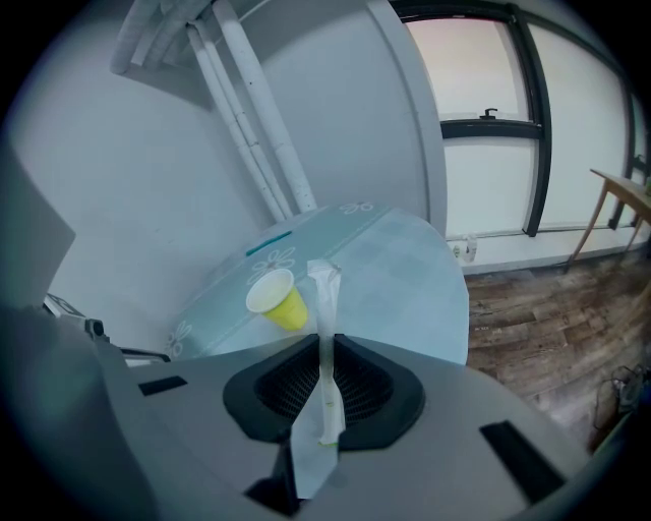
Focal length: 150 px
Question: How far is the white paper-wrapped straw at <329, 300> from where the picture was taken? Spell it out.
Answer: Eleven centimetres

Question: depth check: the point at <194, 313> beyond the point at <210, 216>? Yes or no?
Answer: No

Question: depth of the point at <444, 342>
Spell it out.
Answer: Fourteen centimetres

